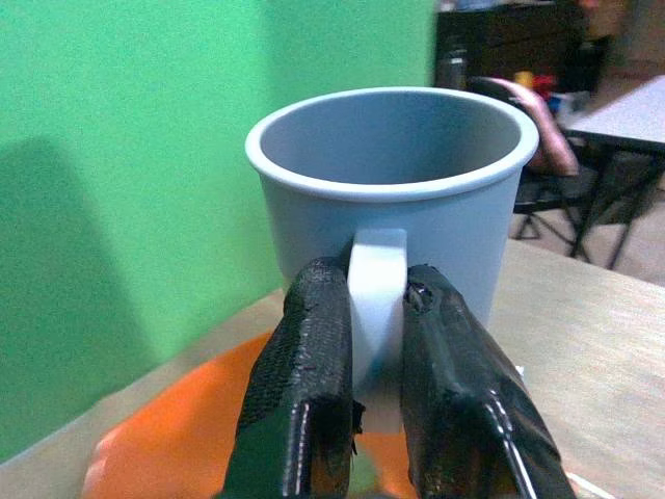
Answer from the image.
Which is nearest the camera out of pixel (96, 264) and pixel (429, 220)?
Pixel (429, 220) is the nearer one.

What's the camera depth reading for pixel (404, 142)?
Somewhere near 15.3 centimeters.

Pixel (404, 142) is how far from pixel (429, 220)?
About 6.7 centimeters, straight-line.

Work out how far pixel (411, 197) is from the camera's viewpoint.
Close to 8.8 centimeters.

From the camera's point of view, is pixel (140, 146) or pixel (346, 355) farther away?
Pixel (140, 146) lies farther out.

Give the depth of pixel (148, 177) relative to the camera.
Close to 27.5 centimeters.

Next, the distance between pixel (148, 177) and pixel (346, 355).
Around 25.1 centimeters, point to point.

